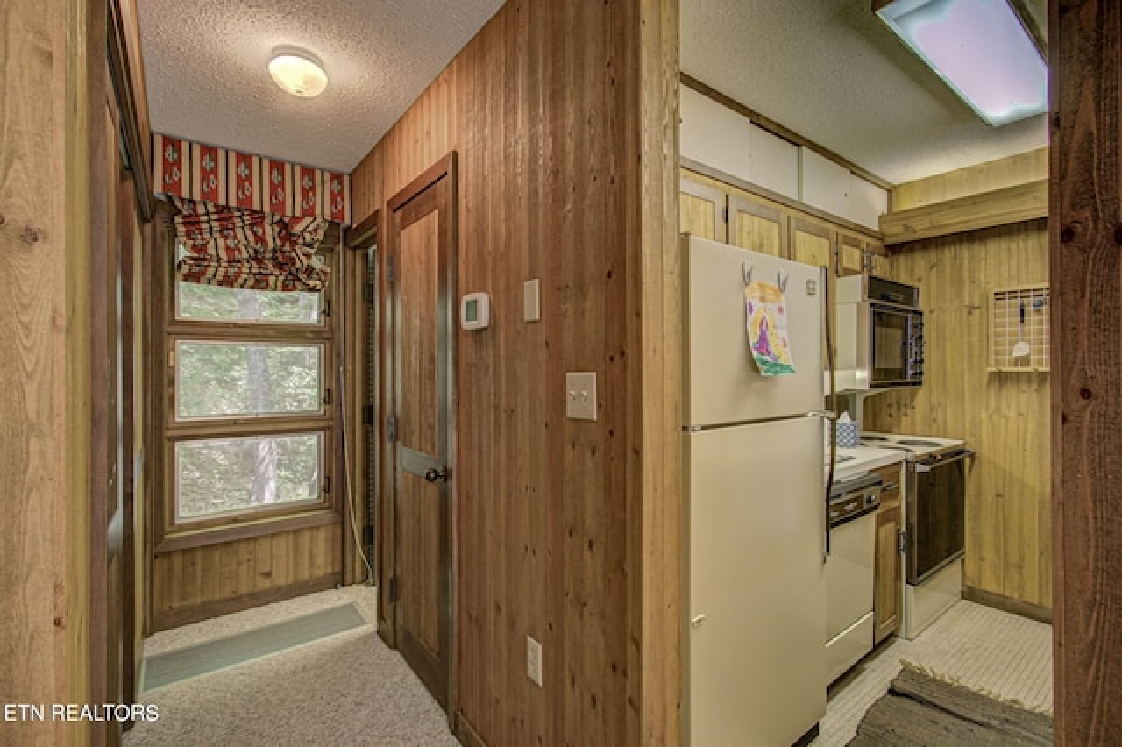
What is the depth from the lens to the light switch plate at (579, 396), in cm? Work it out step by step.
Edge pixels: (581, 371), (582, 420)
True span parallel to the image plane ≈ 13.2 cm
Span in the image = √((582 - 581)² + (420 - 371)²) = 49 px
Focal length ≈ 520 px
Depth = focal length × true span / span in the image = 520 × 13.2 / 49 = 140.1 cm
